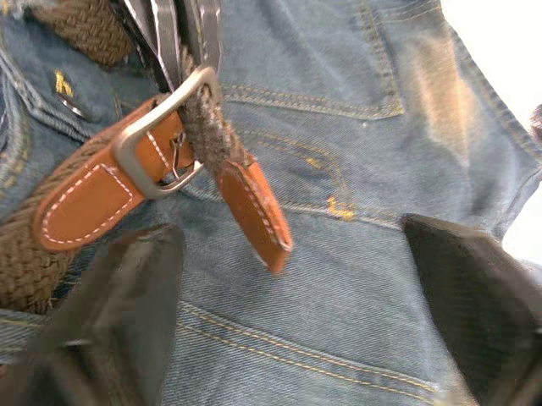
Input: how far away is pixel <212, 223> from the camera in this shot
Output: 149 mm
Input: how far away is pixel <324, 148> from the camera in this shot
Output: 188 mm
Input: how far away is pixel <236, 355> from the camera in this shot
Output: 130 mm
Input: how far away is pixel <379, 63> from the camera in this shot
Output: 236 mm
Input: how far away is pixel <447, 177> from the camera in this shot
Output: 207 mm
Input: how far away is pixel <373, 338> from the camera in this shot
Output: 154 mm
Input: Find the distance between pixel <222, 185> and the camera.
Output: 115 mm
Input: Determine the distance from pixel <373, 338> to pixel <236, 355>.
Output: 66 mm
